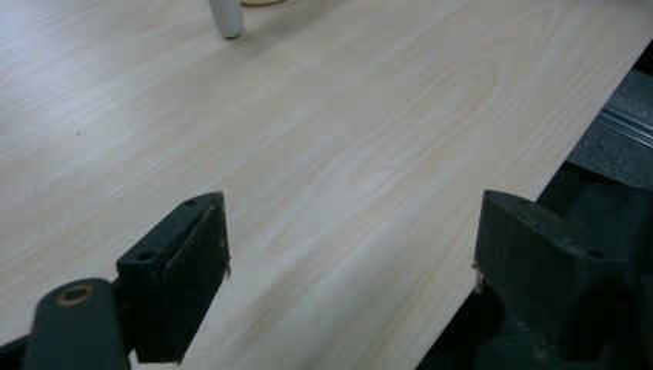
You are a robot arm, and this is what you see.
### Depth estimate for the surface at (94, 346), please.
Maybe 0.049 m.

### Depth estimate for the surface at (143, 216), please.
Maybe 0.143 m.

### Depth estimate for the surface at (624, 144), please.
Maybe 1.132 m.

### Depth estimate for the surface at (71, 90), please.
Maybe 0.183 m.

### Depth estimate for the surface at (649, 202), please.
Maybe 0.258 m.

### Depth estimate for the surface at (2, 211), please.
Maybe 0.142 m.

